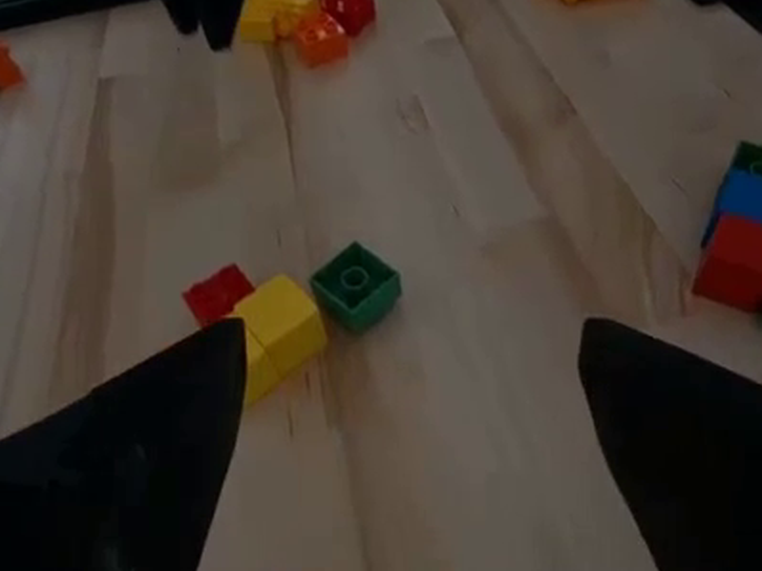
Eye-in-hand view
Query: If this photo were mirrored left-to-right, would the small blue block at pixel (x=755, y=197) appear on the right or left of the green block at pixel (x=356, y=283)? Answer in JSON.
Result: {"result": "left"}
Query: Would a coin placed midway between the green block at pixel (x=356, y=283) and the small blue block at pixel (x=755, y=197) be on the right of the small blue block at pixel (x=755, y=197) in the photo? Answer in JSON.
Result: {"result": "no"}
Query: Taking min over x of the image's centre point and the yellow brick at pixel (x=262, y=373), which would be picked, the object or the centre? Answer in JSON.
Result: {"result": "the object"}
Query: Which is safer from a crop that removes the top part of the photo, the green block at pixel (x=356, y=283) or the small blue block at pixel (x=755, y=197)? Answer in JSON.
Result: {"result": "the green block"}
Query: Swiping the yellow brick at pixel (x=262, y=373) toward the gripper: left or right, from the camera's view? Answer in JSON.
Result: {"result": "right"}
